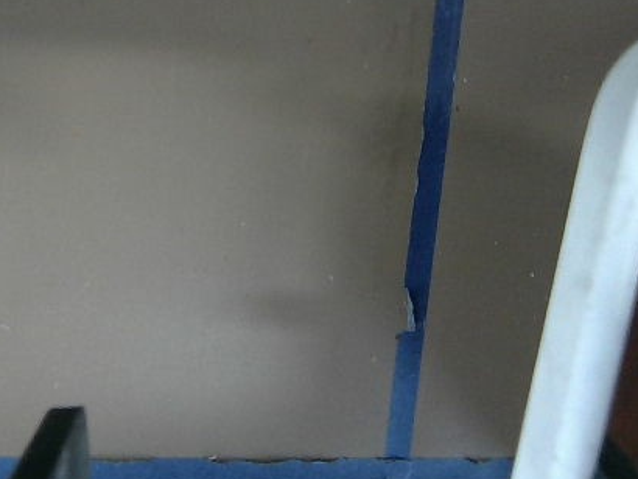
fingertips—the handle at x=618, y=248 distance? Answer in inches. Digits only.
3.1

